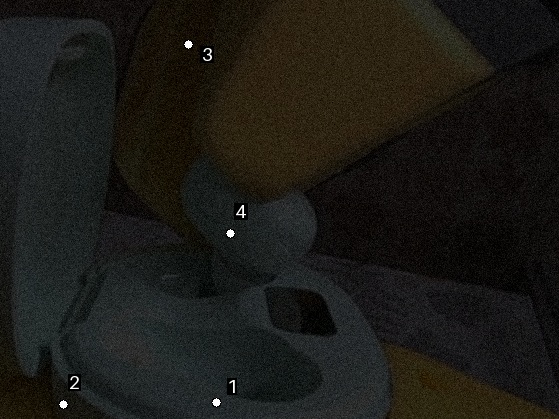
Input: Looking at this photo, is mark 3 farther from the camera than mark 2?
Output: Yes
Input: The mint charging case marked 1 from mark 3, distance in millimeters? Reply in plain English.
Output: Approximately 72mm.
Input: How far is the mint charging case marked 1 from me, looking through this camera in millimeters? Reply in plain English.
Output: It's 72mm away.
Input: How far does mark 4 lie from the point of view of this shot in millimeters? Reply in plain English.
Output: I'd estimate 98mm.
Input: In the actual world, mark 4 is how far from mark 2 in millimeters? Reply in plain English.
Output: That's roughly 34mm.
